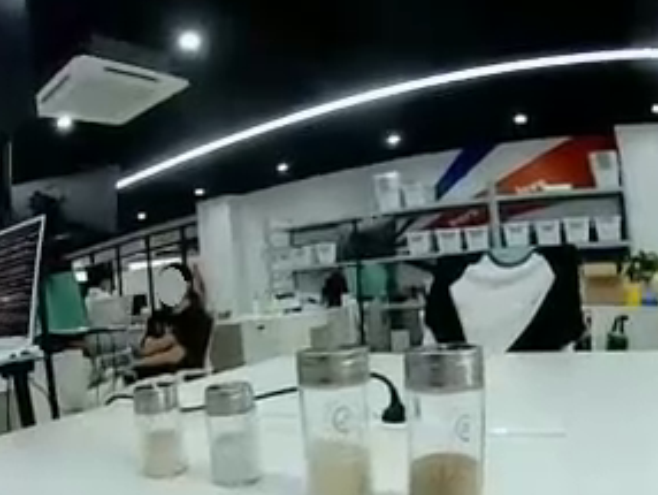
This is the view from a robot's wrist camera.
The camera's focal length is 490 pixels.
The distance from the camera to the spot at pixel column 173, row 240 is 228.5 in.
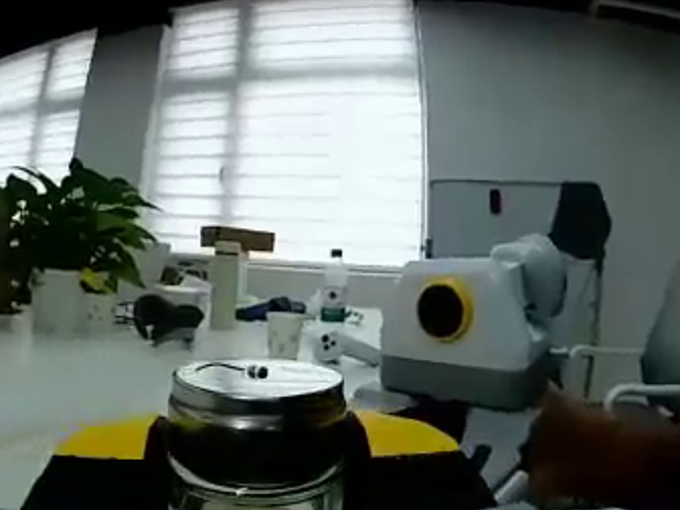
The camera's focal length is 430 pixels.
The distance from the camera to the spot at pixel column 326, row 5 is 93.4 in.
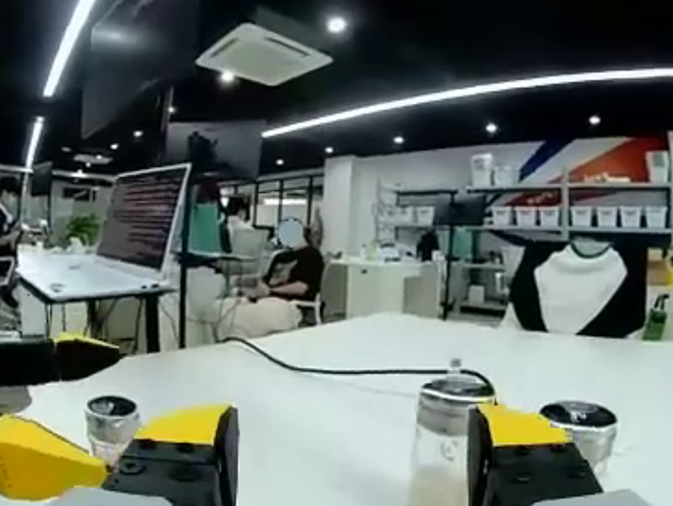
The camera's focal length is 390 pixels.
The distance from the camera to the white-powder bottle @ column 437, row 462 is 9.3 in.
